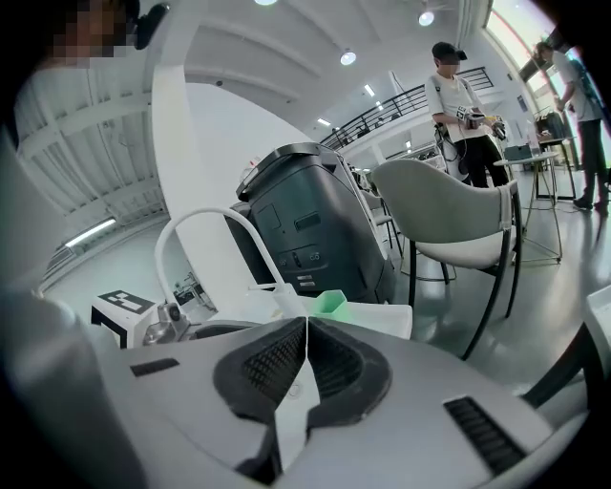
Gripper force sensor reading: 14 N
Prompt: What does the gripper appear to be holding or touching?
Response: A thin, pale, pointed piece

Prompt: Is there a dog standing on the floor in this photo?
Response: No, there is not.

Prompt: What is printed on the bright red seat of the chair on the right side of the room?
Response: The chair is not bright red; it is a pale grey or beige colour.

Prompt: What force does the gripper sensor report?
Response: The gripper force sensor reports 14 N.

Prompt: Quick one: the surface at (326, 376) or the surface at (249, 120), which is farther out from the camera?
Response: The surface at (249, 120)

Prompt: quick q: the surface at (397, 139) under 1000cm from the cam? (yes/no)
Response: Yes

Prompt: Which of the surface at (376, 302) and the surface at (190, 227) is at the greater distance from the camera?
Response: The surface at (376, 302)

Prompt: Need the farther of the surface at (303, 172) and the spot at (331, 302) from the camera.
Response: The surface at (303, 172)

